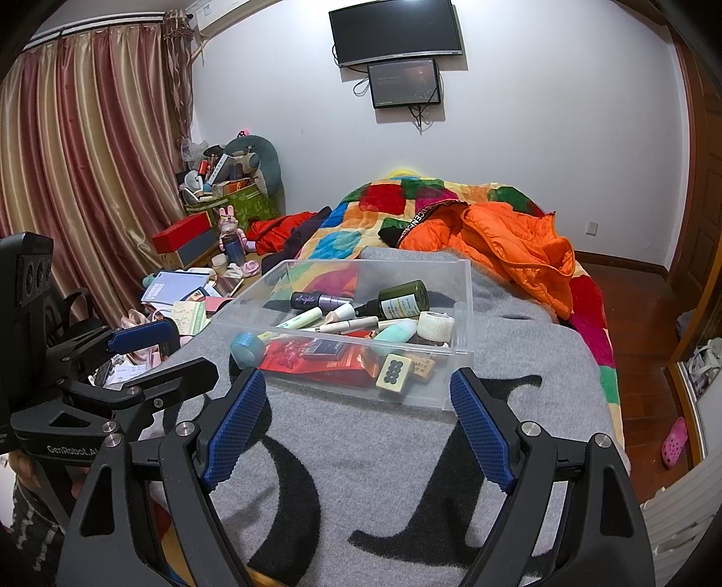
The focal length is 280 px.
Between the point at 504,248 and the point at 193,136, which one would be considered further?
the point at 193,136

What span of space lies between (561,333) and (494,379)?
134mm

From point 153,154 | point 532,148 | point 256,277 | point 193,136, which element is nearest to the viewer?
point 256,277

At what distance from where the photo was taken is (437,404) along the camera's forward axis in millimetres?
221

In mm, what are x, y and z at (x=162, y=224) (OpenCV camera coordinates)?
(-1373, -540, 1593)

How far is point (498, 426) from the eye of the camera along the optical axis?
0.070 meters

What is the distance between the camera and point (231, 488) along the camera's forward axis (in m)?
0.171

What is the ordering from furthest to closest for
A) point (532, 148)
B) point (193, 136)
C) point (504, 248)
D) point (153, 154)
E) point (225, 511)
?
point (193, 136) → point (153, 154) → point (532, 148) → point (504, 248) → point (225, 511)

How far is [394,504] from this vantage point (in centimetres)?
15.7

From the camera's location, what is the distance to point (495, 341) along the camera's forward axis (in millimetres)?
280

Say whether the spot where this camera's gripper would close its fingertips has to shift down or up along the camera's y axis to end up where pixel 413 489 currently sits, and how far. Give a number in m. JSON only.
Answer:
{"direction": "down", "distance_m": 0.101}

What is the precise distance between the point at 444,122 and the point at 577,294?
1.319m

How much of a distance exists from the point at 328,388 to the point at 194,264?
1.189m

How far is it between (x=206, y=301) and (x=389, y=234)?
611mm

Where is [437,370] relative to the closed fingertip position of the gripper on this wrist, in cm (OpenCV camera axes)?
(6.0, 1.5, 6.5)

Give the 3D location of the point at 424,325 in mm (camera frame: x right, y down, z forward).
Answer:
(74, 27, 288)

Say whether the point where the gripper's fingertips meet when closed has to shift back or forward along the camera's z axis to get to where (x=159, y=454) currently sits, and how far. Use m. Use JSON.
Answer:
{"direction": "back", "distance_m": 0.074}

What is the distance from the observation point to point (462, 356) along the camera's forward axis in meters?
0.179

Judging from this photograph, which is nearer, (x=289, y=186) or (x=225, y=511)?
(x=225, y=511)

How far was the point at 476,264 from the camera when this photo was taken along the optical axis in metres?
0.463

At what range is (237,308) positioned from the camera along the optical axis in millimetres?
312

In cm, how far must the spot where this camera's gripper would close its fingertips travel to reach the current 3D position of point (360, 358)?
8.8

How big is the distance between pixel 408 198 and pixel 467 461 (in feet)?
2.703

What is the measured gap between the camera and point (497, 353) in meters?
0.264

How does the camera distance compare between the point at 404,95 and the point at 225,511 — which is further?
the point at 404,95

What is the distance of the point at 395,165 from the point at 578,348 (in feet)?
5.362

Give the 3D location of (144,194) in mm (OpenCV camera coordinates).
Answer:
(-1453, -724, 1412)
